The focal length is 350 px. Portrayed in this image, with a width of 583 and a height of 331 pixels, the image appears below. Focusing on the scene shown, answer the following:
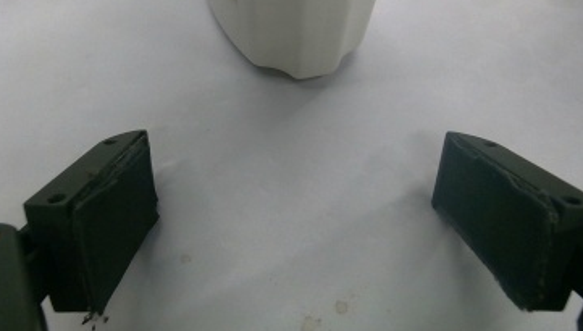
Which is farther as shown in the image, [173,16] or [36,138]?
[173,16]

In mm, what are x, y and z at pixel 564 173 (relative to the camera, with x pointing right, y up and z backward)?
(87, -2, -116)

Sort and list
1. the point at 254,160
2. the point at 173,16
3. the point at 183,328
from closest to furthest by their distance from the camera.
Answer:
1. the point at 183,328
2. the point at 254,160
3. the point at 173,16

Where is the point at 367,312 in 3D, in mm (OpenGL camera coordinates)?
(20, -39, -95)

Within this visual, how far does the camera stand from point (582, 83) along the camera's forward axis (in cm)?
13.1

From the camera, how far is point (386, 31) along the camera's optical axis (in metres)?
0.136

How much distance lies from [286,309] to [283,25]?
0.263 ft

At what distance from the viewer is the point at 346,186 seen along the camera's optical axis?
4.29 inches

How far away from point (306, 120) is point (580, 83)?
0.334 ft

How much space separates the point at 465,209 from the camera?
8.5 centimetres

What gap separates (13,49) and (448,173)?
152 millimetres

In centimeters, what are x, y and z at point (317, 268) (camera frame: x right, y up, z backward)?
(0.7, -2.9, -9.9)

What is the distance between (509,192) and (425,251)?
0.037 metres

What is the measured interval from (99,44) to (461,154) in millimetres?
126

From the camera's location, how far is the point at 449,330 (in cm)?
9.5

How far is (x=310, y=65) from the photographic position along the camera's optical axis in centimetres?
11.7

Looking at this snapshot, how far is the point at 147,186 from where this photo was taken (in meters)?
0.088

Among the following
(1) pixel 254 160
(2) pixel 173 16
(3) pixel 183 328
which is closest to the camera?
(3) pixel 183 328

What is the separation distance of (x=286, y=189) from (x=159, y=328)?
5.1cm

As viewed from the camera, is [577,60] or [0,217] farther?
[577,60]

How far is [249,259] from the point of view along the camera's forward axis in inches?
3.87

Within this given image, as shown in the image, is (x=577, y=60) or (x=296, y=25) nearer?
(x=296, y=25)

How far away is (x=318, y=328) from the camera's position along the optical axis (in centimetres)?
9.3
